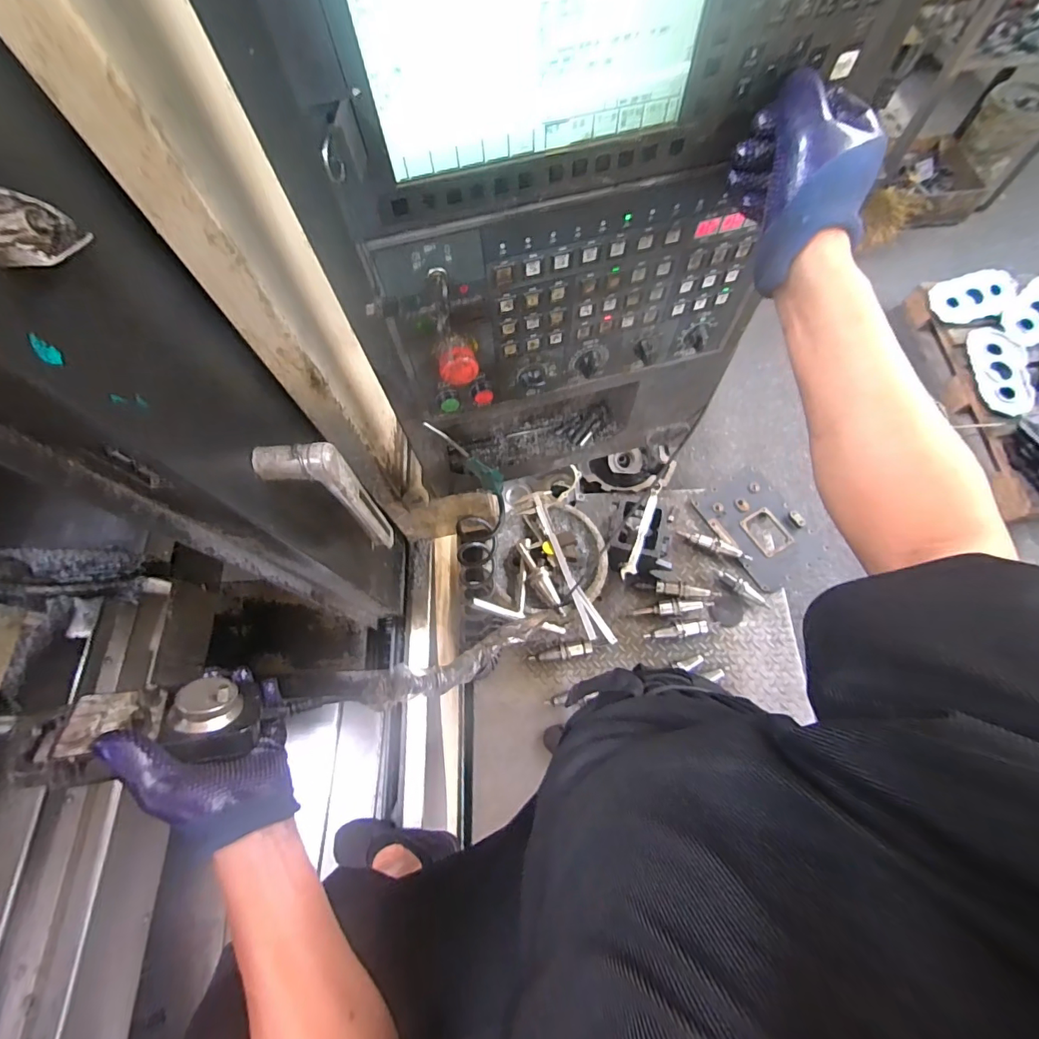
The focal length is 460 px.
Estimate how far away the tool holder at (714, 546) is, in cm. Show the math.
Opposite edges: (681, 538), (749, 556)
Actual size ≈ 22.3 cm
Size in the image = sqrt((749 - 681)^2 + (556 - 538)^2) = 70 px
Depth = focal length * actual size / size in the image = 460 * 22.3 / 70 = 146.5 cm
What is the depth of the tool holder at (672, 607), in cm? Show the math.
Opposite edges: (632, 612), (711, 603)
Actual size ≈ 24.3 cm
Size in the image = sqrt((711 - 632)^2 + (612 - 603)^2) = 80 px
Depth = focal length * actual size / size in the image = 460 * 24.3 / 80 = 139.7 cm
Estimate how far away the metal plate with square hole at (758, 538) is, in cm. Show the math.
Opposite edges: (704, 490), (785, 588)
Actual size ≈ 40.8 cm
Size in the image = sqrt((785 - 704)^2 + (588 - 490)^2) = 127 px
Depth = focal length * actual size / size in the image = 460 * 40.8 / 127 = 147.8 cm
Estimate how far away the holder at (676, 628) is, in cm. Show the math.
Opposite edges: (643, 637), (709, 626)
Actual size ≈ 20.0 cm
Size in the image = sqrt((709 - 643)^2 + (637 - 626)^2) = 67 px
Depth = focal length * actual size / size in the image = 460 * 20.0 / 67 = 137.3 cm
